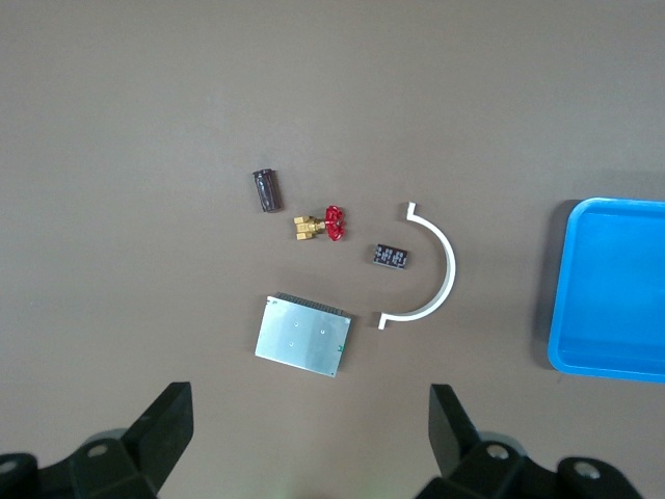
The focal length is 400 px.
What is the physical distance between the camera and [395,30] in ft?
1.890

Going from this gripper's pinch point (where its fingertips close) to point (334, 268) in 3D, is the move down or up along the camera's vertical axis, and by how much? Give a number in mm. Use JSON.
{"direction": "up", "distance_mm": 39}

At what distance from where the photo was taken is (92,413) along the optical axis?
700 mm

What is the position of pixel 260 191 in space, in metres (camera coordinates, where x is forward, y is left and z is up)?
(0.600, 0.112, 0.092)

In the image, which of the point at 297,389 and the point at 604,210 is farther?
the point at 297,389

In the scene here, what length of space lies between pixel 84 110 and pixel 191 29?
21.2 cm

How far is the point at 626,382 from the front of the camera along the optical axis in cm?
62.2

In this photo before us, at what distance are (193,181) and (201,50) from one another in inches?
7.69

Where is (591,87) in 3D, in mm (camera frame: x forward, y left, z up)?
(567, -363, 236)

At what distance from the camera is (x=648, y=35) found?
0.552 metres

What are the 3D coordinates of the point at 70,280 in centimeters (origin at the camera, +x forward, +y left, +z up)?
(66.9, 44.5, -4.4)

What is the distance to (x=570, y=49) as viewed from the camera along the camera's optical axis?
1.843 ft

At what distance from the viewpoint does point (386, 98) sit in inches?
23.24

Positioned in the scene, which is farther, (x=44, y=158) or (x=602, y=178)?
(x=44, y=158)

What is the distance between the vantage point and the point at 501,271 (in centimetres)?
61.3

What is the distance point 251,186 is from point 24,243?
15.79 inches

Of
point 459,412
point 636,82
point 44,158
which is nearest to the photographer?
point 459,412

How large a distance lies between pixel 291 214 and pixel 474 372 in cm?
38.2

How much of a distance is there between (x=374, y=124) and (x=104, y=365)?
1.974 feet

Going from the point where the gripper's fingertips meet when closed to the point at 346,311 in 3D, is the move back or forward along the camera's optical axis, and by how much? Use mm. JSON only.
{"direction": "forward", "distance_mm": 477}

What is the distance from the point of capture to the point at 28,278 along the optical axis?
673mm

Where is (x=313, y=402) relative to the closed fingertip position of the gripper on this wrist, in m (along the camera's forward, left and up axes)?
(0.502, 0.027, -0.185)

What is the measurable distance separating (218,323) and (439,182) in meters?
0.415

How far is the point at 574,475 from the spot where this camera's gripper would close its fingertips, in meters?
0.097

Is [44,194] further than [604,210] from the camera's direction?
Yes

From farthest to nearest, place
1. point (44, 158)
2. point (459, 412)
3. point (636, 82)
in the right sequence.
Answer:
1. point (44, 158)
2. point (636, 82)
3. point (459, 412)

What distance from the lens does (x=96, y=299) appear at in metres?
0.670
